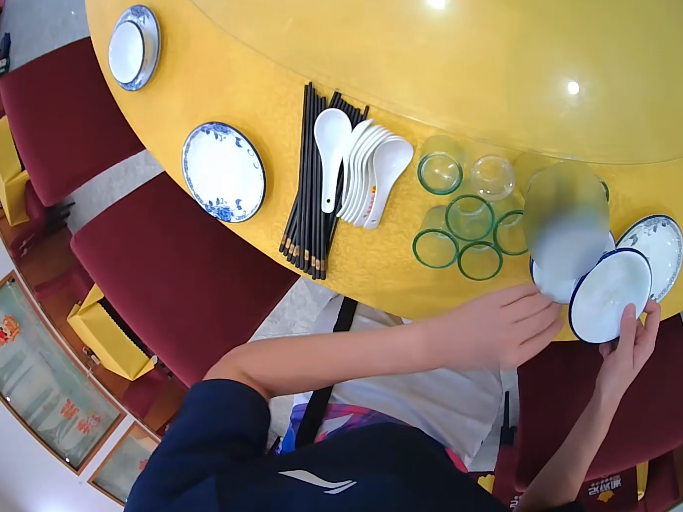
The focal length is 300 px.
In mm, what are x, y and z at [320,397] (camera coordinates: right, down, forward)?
(-33, 241, 473)

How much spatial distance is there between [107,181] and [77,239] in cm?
189.7

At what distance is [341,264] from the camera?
0.459 m

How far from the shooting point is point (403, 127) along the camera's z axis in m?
0.315

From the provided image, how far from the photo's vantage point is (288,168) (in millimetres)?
398

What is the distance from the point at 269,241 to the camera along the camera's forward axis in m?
0.483

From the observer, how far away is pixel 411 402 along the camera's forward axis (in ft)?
1.518

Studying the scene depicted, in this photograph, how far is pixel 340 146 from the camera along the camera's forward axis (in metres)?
0.337

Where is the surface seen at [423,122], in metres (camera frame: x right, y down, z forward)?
(0.093, -0.147, 0.303)

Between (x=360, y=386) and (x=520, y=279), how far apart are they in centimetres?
31.0

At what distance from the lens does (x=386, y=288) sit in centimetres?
45.4

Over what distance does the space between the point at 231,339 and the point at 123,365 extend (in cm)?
219.7

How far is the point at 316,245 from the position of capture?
1.441 feet

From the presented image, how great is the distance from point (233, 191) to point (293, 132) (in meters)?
0.145

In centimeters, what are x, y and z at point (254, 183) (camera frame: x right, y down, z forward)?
(-12.7, -10.8, 42.6)

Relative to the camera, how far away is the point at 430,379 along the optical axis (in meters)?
0.485
